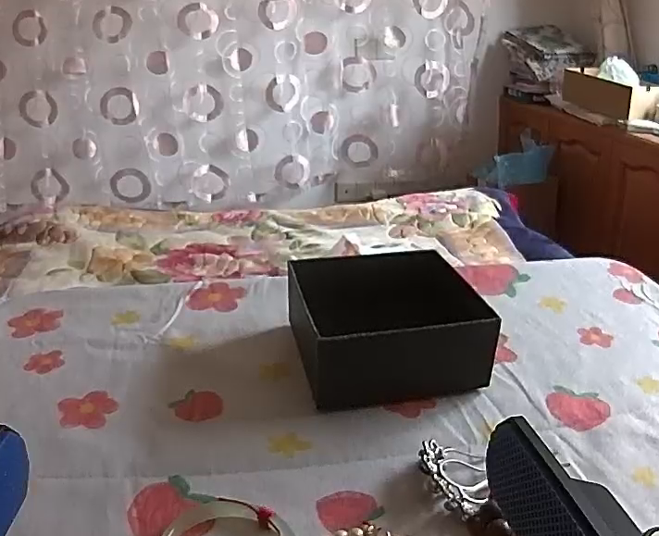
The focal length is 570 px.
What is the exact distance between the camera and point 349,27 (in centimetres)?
209.6

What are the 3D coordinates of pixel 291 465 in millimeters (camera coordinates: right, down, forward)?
(-21, 116, 322)

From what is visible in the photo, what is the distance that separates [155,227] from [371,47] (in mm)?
1213

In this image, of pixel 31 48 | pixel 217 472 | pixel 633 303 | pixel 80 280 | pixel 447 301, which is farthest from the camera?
pixel 31 48

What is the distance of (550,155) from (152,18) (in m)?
1.585

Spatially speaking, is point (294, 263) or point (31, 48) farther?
point (31, 48)

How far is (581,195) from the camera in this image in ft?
6.274

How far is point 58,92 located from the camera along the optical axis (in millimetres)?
1928

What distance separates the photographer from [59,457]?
0.311 m

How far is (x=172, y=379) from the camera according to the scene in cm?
39.9

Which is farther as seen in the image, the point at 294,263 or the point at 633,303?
the point at 633,303

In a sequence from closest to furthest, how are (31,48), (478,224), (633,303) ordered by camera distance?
(633,303)
(478,224)
(31,48)

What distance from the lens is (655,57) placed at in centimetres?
187.3

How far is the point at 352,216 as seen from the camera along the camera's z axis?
5.005 ft

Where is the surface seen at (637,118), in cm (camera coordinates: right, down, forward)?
(106.1, -49.6, 169.2)

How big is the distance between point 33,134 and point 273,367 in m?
1.990

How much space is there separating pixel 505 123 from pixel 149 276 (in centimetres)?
174.3

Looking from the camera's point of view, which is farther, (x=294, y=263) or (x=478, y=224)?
(x=478, y=224)

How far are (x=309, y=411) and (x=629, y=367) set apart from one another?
0.261m

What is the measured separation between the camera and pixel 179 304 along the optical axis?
507 millimetres

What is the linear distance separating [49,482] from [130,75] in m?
1.979

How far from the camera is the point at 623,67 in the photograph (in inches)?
67.05

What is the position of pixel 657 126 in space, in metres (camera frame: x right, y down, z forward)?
(1.121, -0.466, 1.653)
